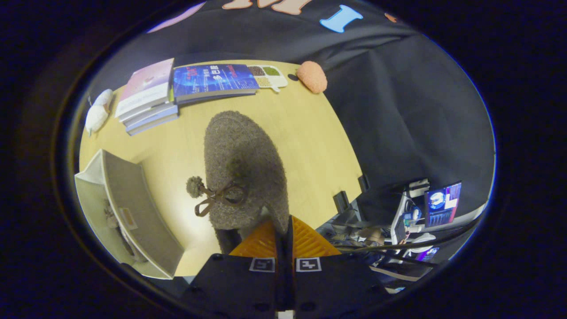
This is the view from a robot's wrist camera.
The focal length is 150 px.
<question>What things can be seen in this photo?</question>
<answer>A fuzzy shoe, some stacked books, a pale box and a few small items are on a table, with a lit screen off to the side.</answer>
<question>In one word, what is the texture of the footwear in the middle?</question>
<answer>Fuzzy</answer>
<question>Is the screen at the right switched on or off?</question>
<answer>Switched on</answer>
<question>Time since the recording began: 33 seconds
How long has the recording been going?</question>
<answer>The recording has been going for 33 seconds.</answer>
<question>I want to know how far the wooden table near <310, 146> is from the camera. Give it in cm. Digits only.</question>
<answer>48.6</answer>
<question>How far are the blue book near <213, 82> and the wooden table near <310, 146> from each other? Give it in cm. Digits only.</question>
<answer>39.7</answer>
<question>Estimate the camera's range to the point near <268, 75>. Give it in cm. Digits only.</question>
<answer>48.1</answer>
